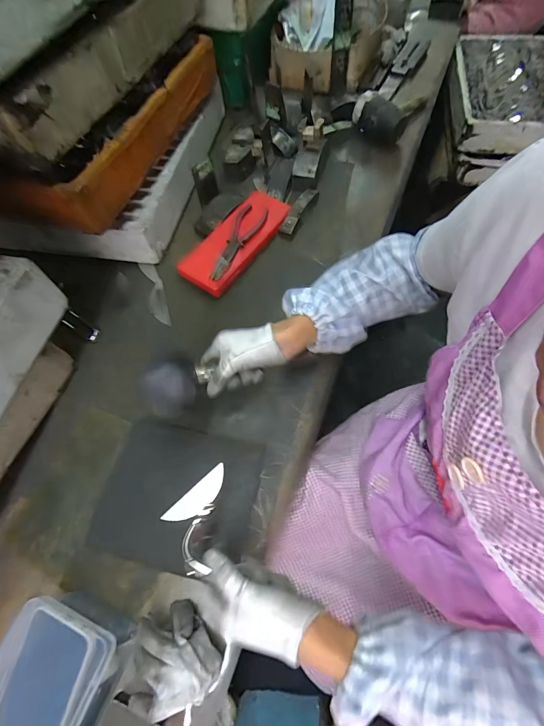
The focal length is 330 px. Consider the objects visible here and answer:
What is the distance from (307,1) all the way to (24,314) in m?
1.249

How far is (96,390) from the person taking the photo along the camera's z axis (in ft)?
1.806

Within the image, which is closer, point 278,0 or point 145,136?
point 145,136

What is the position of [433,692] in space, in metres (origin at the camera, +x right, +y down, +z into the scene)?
(0.131, 0.269, 0.272)

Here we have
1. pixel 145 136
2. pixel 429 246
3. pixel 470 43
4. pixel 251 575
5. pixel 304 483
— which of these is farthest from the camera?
pixel 470 43

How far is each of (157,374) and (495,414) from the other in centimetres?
32.1

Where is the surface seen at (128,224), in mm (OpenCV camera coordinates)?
(-256, -247, 596)

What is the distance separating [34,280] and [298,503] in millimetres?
483

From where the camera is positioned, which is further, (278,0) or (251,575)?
(278,0)

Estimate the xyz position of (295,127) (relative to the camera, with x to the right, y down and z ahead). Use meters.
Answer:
(0.061, -0.603, 0.851)

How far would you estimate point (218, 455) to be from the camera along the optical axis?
0.486 metres

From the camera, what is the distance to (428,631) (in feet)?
0.958

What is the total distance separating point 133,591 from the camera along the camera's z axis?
421 mm

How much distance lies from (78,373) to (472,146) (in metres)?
1.272

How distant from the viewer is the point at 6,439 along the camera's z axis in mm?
489

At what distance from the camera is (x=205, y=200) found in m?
0.735

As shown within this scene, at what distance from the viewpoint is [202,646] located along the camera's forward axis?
1.215 feet

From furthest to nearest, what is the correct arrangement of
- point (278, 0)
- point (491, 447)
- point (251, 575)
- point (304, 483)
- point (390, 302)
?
point (278, 0) > point (304, 483) > point (390, 302) > point (251, 575) > point (491, 447)

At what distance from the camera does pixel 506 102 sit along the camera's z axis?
1083 millimetres

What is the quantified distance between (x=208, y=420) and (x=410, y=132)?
2.873 feet

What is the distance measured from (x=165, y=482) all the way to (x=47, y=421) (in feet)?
0.773

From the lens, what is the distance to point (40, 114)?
419mm

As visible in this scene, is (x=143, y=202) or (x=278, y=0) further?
(x=278, y=0)
